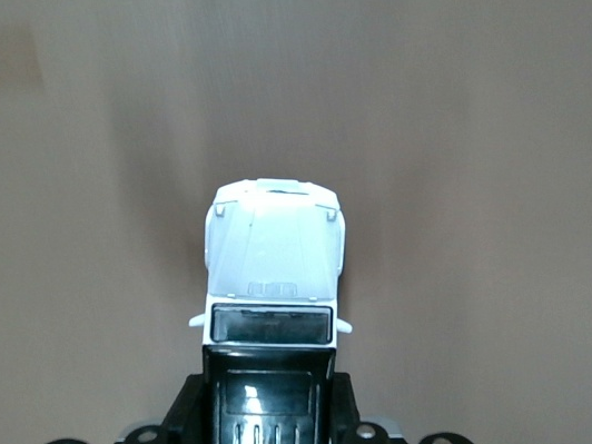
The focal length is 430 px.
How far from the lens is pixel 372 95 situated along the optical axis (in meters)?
0.170

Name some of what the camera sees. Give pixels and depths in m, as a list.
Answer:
- white jeep toy (274, 259): 0.145 m

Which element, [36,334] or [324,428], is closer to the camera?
[324,428]

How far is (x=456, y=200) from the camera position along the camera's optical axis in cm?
17.8

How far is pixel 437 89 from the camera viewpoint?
0.561 feet

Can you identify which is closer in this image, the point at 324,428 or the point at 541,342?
the point at 324,428

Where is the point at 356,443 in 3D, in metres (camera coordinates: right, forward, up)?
(0.016, 0.108, -0.057)

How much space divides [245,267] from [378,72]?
3.60 inches

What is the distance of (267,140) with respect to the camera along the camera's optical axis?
0.171m

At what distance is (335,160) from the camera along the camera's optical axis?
174 millimetres

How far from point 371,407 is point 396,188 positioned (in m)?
0.099

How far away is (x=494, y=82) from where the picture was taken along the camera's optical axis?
172 mm

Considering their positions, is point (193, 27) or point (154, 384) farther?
point (154, 384)

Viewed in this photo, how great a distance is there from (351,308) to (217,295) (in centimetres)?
6.5

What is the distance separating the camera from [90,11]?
0.161 m

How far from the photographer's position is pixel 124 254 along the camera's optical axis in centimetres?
17.6

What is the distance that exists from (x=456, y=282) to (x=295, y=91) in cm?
10.4

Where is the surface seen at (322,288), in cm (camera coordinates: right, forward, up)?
(0.9, 14.6, -2.3)
